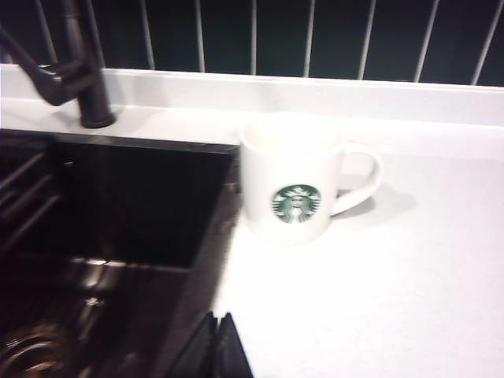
I'm curious how wide the white mug is. No need to be exact. Say it as you would aloud.
twelve centimetres
